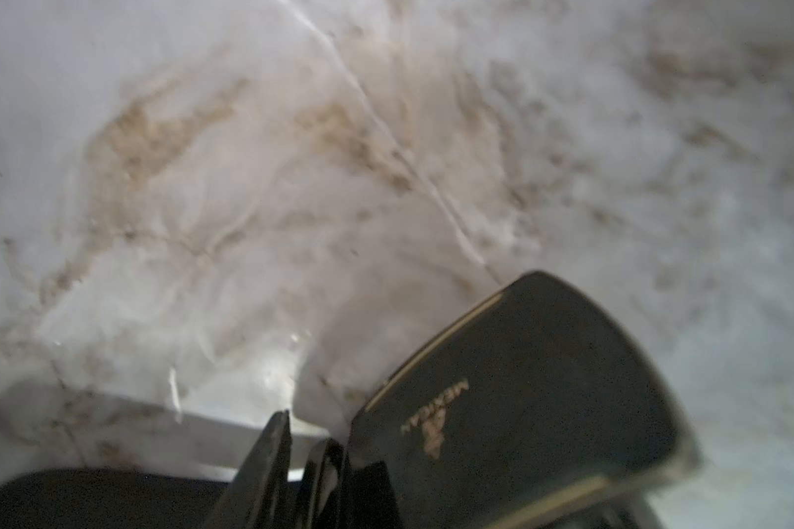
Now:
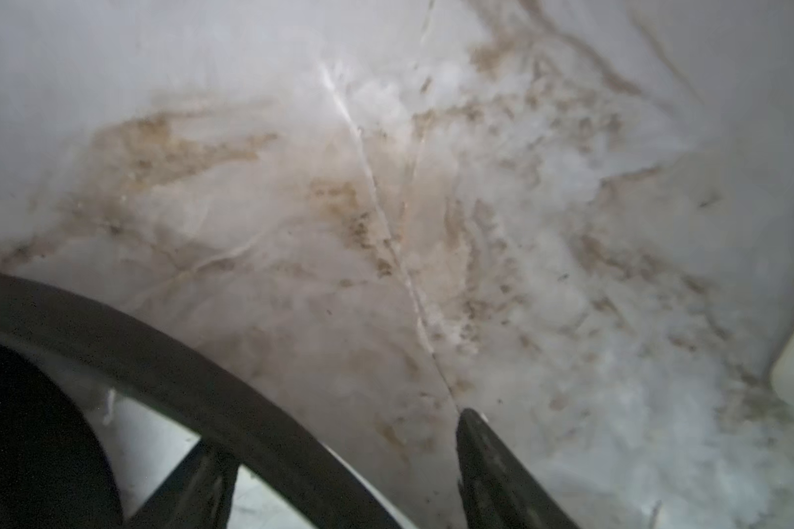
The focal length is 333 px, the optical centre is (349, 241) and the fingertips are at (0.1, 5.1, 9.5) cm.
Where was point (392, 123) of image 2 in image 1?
[364, 12]
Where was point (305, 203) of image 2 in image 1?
[295, 142]
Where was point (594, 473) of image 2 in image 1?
[742, 357]
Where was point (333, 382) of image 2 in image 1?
[379, 327]
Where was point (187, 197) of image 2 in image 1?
[181, 179]
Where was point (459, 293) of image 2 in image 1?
[498, 183]
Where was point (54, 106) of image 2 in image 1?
[45, 134]
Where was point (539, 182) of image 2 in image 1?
[568, 8]
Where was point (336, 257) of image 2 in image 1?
[345, 189]
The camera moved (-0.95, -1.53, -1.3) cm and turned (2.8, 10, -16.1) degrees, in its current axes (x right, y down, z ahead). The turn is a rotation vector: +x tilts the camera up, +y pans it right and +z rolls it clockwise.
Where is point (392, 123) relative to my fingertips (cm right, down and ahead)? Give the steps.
Match in image 1: (364, 12)
Lens distortion: small
Corrected for the turn = (364, 12) rotated by (-2.8, -10, 16.1) degrees = (365, 41)
Shift in y = 41 - 123 = -82 px
Pixels from centre = 41 - 241 = -200 px
Depth = (focal length * move down - pixels from centre * move ahead) / shift = (333 * (-1.53) - (-200) * (-1.3)) / (-82) = (-509.49 - 260) / (-82) = -769.49 / (-82) = 9.4 cm
Right of the camera ~ 1.2 cm
Down from the camera ~ -3.1 cm
From the fingertips = (right, down, depth) - fingertips = (1.2, -3.1, 9.4) - (0.1, 5.1, 9.5) = (1.1, -8.2, -0.1) cm
Would the fingertips close on that exact spot? no
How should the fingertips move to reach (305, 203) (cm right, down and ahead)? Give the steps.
Match in image 1: (295, 142)
Lens distortion: small
Corrected for the turn = (295, 142) rotated by (-2.8, -10, 16.1) degrees = (264, 137)
Shift in y = 137 - 203 = -66 px
Pixels from centre = 137 - 241 = -104 px
Depth = (focal length * move down - pixels from centre * move ahead) / shift = (333 * (-1.53) - (-104) * (-1.3)) / (-66) = (-509.49 - 135.2) / (-66) = -644.69 / (-66) = 9.8 cm
Right of the camera = (x - centre x) * depth / focal length = (305 - 349) * 9.8 / 333 = -1.3 cm
Down from the camera = (y - centre y) * depth / focal length = (203 - 241) * 9.8 / 333 = -1.1 cm
From the fingertips = (right, down, depth) - fingertips = (-1.3, -1.1, 9.8) - (0.1, 5.1, 9.5) = (-1.4, -6.2, 0.3) cm
Would the fingertips close on that exact spot? no
